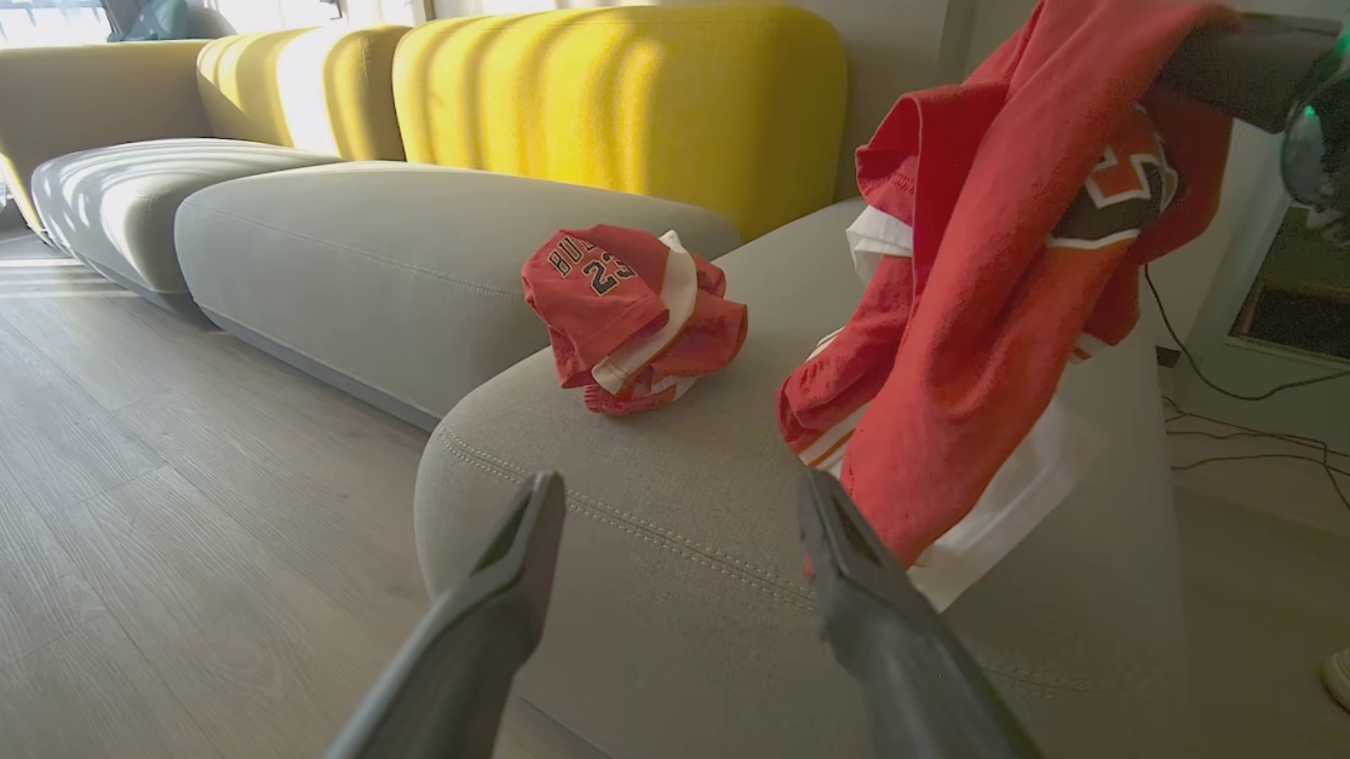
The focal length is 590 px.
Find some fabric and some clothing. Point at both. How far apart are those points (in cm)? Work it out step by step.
Fabric: pixel (671, 101), depth ~ 112.0 cm
Clothing: pixel (622, 294), depth ~ 42.3 cm
Offset across the image ~ 51.5 cm
Depth offset = 112.0 - 42.3 = 69.7 cm
Total distance = sqrt(offset across the image**2 + depth offset**2) = sqrt(51.5**2 + 69.7**2) = 86.7 cm
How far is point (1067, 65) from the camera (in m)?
0.196
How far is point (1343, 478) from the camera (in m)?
1.024
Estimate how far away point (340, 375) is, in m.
1.129
